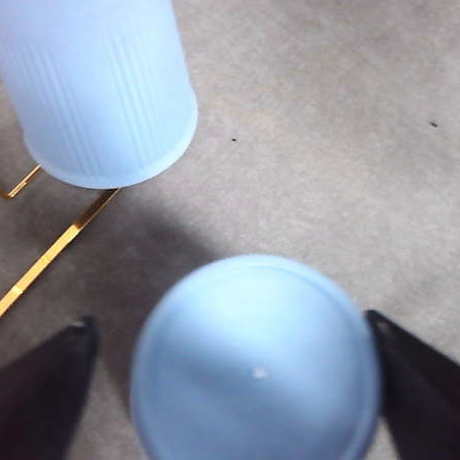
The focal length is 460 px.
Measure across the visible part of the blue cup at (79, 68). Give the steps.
Real size ~ 6.9 cm
Endpoints: (6, 88), (179, 43)
Apparent size = sqrt((179 - 6)**2 + (88 - 43)**2) = 179 px
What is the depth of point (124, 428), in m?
0.214
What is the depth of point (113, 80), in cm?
16.7
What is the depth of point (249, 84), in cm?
29.8
